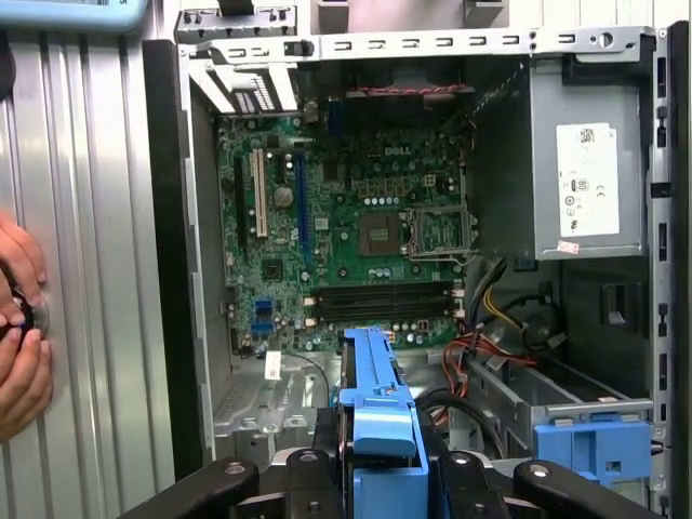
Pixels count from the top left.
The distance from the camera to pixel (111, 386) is 456 mm.
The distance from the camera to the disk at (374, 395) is 137 mm.
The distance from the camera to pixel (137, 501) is 465 mm.
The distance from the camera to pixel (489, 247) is 391 mm.
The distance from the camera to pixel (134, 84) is 435 mm.
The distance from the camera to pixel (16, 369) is 411 mm.
